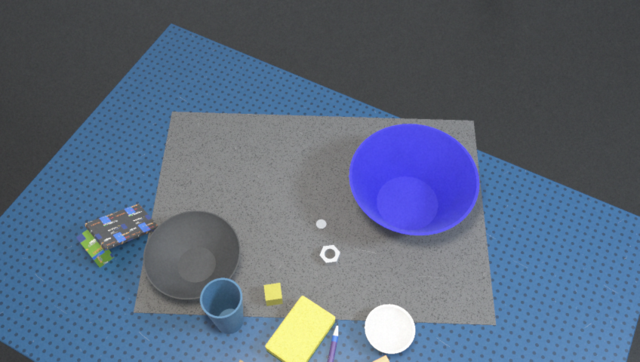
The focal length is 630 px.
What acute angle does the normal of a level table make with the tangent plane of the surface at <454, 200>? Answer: About 28°.
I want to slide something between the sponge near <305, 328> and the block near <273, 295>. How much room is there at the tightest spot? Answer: About 2.4 centimeters.
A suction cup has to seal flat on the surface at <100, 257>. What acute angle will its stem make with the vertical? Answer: About 89°.
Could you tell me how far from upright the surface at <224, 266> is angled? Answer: About 49°.
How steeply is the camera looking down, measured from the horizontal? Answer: About 59°.
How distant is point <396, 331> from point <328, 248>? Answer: About 18.8 centimeters.
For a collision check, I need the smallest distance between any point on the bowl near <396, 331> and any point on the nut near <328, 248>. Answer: About 11.2 centimeters.
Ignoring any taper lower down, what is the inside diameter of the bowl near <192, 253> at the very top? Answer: About 16.3 centimeters.
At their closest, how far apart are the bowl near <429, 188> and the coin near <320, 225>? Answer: About 8.7 centimeters.
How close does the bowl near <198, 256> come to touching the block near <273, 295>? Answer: About 5.6 centimeters.
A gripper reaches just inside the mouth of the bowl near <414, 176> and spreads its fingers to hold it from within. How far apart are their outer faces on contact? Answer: About 22.0 centimeters.
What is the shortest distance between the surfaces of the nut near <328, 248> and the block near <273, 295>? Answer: About 8.9 centimeters.
